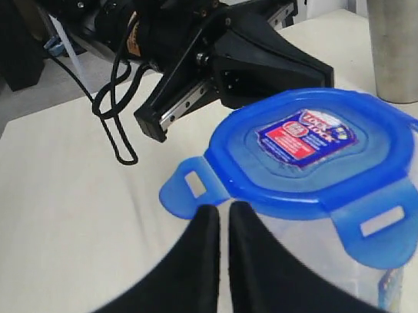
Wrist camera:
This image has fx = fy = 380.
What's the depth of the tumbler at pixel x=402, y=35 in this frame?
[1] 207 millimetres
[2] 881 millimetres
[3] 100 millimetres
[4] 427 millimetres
[4]
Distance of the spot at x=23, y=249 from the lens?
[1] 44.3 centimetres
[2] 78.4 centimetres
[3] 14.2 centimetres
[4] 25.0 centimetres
[1]
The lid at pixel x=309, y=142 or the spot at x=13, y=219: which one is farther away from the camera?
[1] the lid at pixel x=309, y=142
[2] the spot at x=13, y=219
[2]
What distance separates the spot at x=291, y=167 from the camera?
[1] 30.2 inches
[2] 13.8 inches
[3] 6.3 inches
[3]
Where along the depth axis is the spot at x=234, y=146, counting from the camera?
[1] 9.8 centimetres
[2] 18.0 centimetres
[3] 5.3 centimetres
[2]
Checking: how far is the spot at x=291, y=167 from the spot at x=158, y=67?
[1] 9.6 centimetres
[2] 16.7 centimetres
[2]
